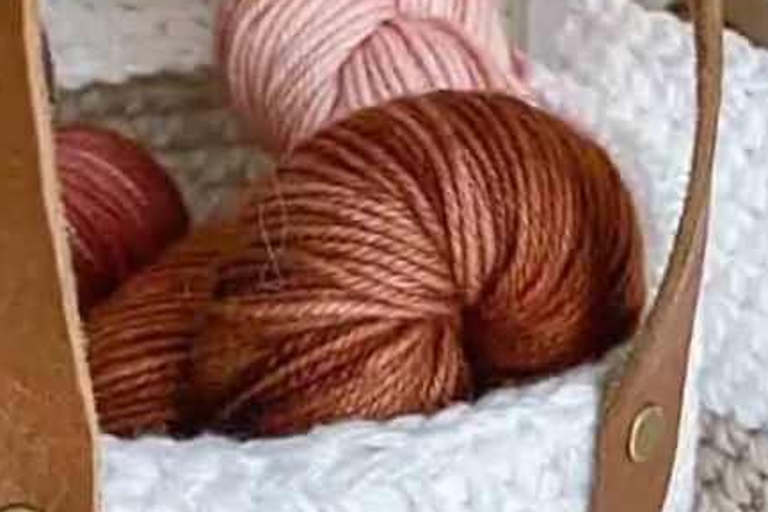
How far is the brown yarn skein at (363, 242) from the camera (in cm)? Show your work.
Edges: (88, 357), (632, 193)
Physical size ≈ 10.0 cm
Size in the image = √((632 − 88)² + (357 − 193)²) = 568 px
Focal length ≈ 2120 px
Depth = focal length × physical size ÷ size in the image = 2120 × 10.0 ÷ 568 = 37.3 cm
